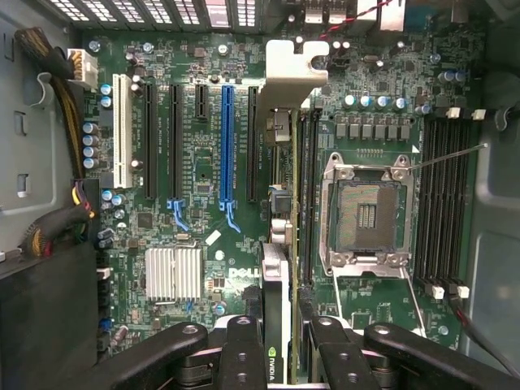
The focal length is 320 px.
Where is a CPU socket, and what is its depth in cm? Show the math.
Position in the image: (367, 199)
Edges: (362, 273), (368, 165)
Size in pixels = √((368 - 362)² + (273 - 165)²) = 108 px
Physical size ≈ 8.7 cm
Distance from the camera = focal length × physical size / size in pixels = 320 × 8.7 / 108 = 25.8 cm
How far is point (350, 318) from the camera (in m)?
0.273
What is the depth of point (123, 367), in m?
0.081
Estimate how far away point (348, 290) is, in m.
0.271
